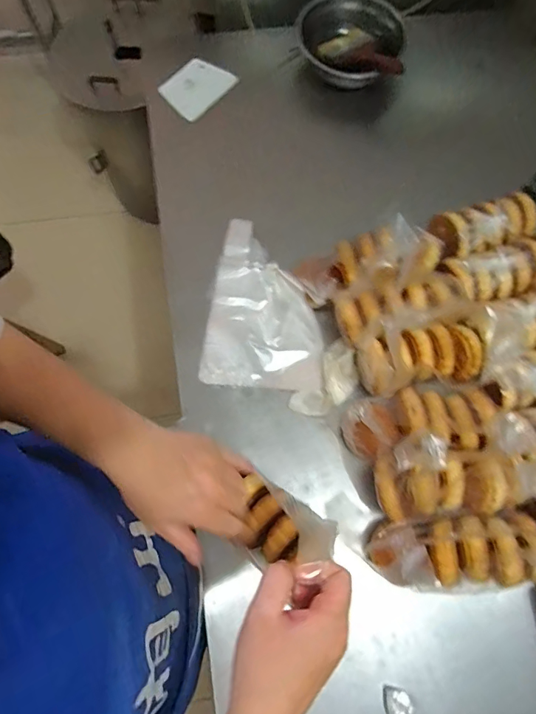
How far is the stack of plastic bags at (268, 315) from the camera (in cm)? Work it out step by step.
Endpoints: (249, 221), (249, 387)
Real size: about 26.0 cm
Size in the image = 387 - 221 = 166 px
Focal length: about 430 px
Distance = focal length * real size / size in the image = 430 * 26.0 / 166 = 67.3 cm
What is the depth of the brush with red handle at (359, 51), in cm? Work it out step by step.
Endpoints: (315, 52), (402, 62)
Real size: about 16.4 cm
Size in the image = sqrt((402 - 315)^2 + (62 - 52)^2) = 88 px
Distance = focal length * real size / size in the image = 430 * 16.4 / 88 = 80.1 cm
